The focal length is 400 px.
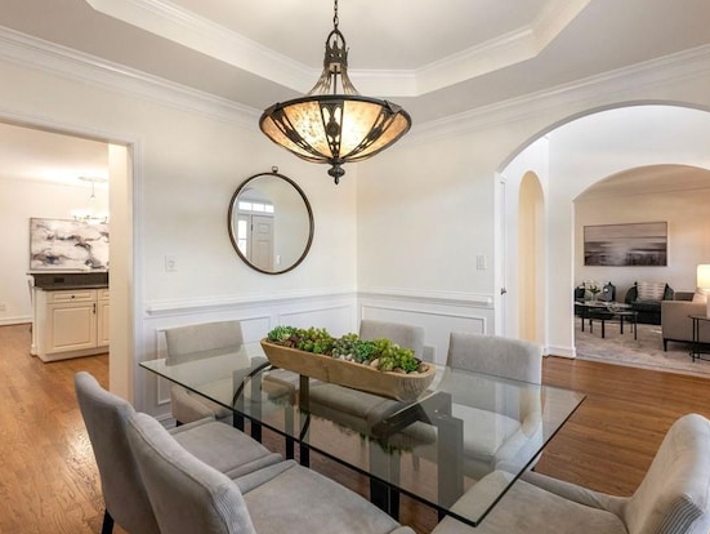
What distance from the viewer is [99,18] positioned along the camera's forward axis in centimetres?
203

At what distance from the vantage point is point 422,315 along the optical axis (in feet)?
12.3

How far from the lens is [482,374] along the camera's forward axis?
2.21 meters

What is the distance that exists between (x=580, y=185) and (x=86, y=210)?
28.5 feet

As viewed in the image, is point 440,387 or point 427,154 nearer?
point 440,387

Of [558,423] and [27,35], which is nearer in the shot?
[558,423]

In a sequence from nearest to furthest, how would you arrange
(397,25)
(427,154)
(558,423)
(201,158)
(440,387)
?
(558,423), (440,387), (397,25), (201,158), (427,154)

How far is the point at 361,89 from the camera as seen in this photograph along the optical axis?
3.02m

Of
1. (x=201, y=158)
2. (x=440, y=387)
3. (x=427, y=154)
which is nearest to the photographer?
(x=440, y=387)

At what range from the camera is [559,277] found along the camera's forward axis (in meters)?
5.06

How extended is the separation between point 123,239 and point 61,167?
420cm

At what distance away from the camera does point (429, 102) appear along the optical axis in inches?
122

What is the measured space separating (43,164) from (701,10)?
7.54m

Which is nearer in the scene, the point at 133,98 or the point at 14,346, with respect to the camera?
the point at 133,98

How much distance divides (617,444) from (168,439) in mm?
2969

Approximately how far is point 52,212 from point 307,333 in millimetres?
7723

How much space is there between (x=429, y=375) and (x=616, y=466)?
1741 mm

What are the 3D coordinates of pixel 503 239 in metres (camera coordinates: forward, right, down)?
(3.60, 1.35, -0.26)

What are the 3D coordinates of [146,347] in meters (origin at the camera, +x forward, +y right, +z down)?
(2.80, -1.47, 0.56)

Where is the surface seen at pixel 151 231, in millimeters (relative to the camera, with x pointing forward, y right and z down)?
(2809, -1448, -255)

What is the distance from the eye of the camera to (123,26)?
2.10 meters

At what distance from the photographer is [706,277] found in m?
4.92

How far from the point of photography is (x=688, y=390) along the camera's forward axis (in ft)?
12.5
